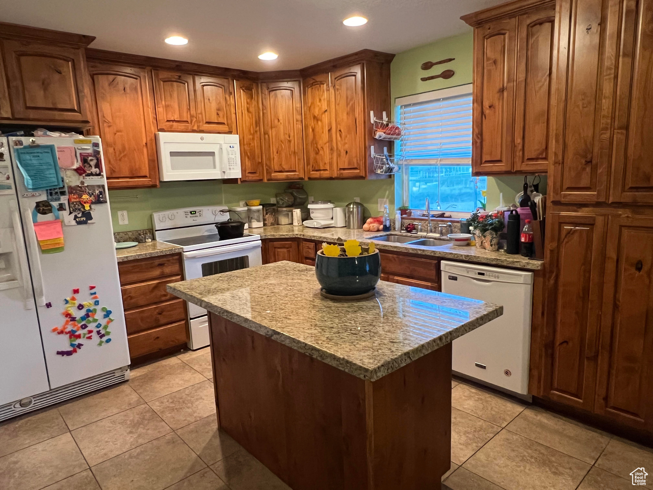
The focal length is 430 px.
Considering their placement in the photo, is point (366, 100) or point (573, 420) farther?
point (366, 100)

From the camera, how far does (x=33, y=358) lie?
105 inches

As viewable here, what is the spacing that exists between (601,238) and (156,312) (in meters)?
2.99

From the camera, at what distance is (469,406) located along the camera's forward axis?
8.57 feet

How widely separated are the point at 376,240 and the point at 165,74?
2190 mm

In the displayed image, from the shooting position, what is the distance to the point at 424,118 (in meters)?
3.59

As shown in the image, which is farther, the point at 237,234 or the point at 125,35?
the point at 237,234

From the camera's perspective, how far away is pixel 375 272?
171 centimetres

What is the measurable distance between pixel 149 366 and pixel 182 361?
247 millimetres

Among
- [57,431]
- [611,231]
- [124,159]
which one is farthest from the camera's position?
[124,159]

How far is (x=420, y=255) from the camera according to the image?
9.63 ft

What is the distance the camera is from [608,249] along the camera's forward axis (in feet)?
6.96

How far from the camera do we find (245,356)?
205cm

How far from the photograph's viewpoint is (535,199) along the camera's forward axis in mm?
2557

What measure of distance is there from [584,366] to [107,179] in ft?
11.3

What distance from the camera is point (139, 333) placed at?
10.7ft

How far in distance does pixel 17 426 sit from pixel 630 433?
3464 millimetres

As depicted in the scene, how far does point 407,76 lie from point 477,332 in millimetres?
2165

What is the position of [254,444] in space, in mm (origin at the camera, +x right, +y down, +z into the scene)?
(-363, 1004, 2178)

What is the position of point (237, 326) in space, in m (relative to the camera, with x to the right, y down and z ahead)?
(-0.42, 0.39, 2.06)

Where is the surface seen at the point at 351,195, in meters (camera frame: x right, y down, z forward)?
(0.25, -0.48, 4.22)

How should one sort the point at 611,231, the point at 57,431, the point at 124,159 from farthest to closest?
the point at 124,159 → the point at 57,431 → the point at 611,231

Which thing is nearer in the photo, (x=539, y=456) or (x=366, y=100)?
(x=539, y=456)
